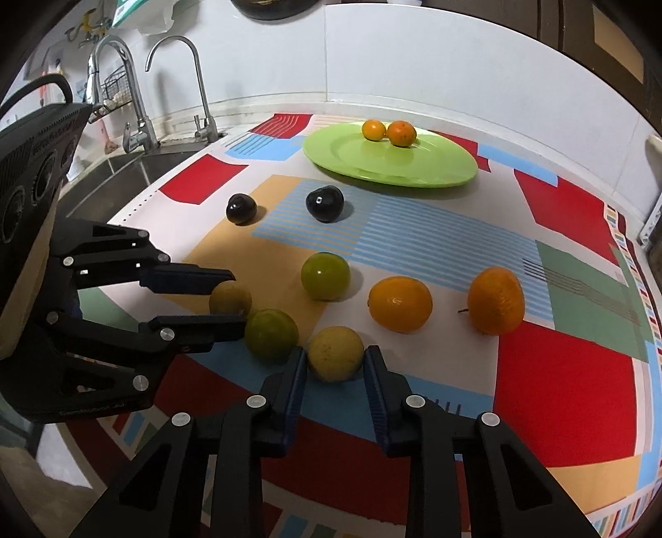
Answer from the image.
(1) Estimate the camera's range to pixel (374,139).
Solution: The estimated depth of pixel (374,139) from the camera is 31.3 cm.
(2) Which is the more distant of pixel (360,106) and the yellow fruit at pixel (335,352)?
Solution: Of pixel (360,106) and the yellow fruit at pixel (335,352), the camera is farther from pixel (360,106).
(3) Distance of pixel (366,309) from the lens?
Solution: Measured from the camera, pixel (366,309) is 15.2 cm away.
(4) Range to pixel (283,277)?
Solution: Pixel (283,277) is at a depth of 16.9 cm.
(5) the depth at pixel (322,331)?
Solution: Along the camera's viewing axis, pixel (322,331) is 11.9 cm out.
(6) Give me the range from the camera to pixel (406,271).
Solution: The distance between the lens and pixel (406,271) is 17.1 cm.
(7) Checking: how far is pixel (343,190) from my camera right now?
Solution: The range from the camera to pixel (343,190) is 23.7 cm.
